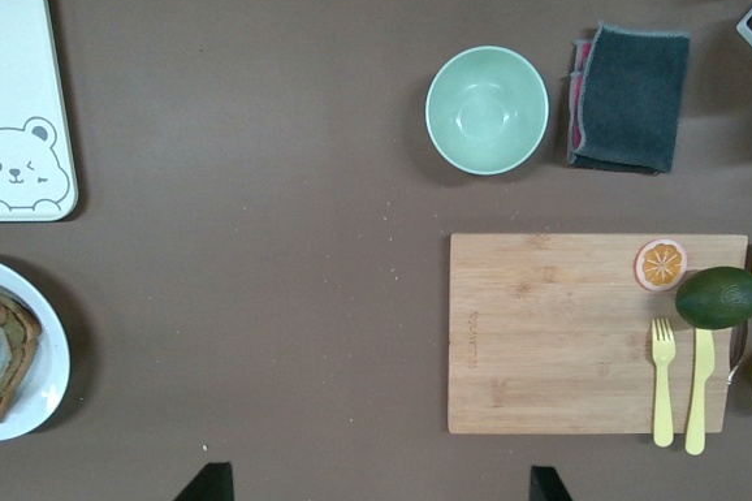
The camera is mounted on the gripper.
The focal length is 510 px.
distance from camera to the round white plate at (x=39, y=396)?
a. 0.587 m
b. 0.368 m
a.
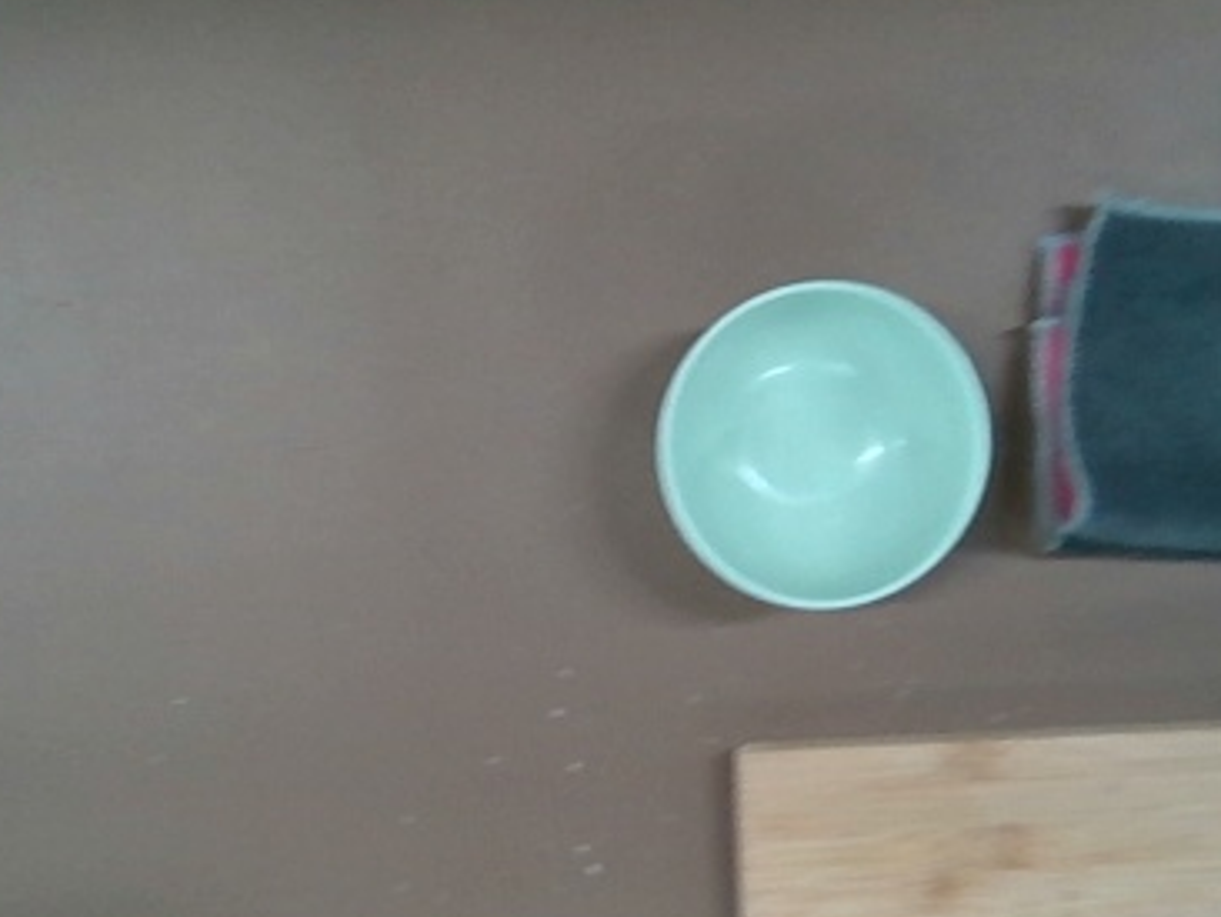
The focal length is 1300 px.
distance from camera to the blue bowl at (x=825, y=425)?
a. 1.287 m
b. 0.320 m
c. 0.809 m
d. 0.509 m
d.
